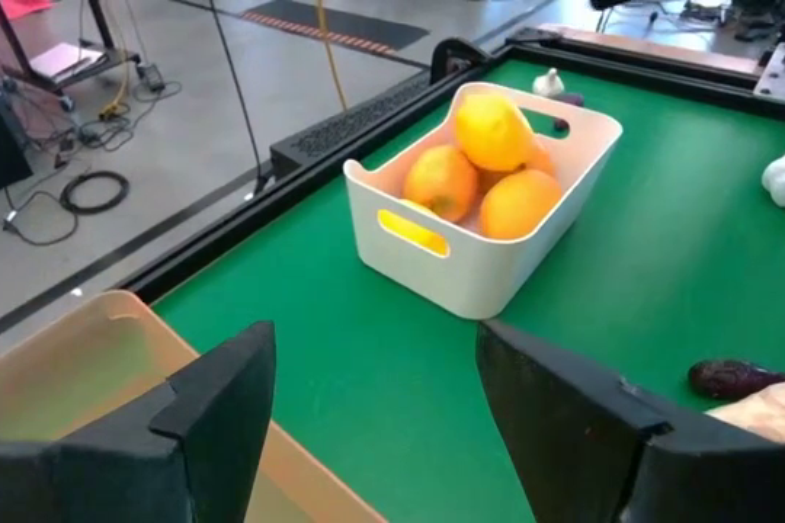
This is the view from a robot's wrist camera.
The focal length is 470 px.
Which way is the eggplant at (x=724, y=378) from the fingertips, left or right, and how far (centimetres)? right: 21.7 centimetres
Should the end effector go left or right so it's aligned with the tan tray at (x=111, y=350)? left
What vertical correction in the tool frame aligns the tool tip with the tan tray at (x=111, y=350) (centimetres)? down: 9.0 centimetres
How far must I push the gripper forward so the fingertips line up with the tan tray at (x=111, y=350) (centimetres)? about 15.3 centimetres
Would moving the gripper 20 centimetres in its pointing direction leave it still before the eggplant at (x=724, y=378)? nope
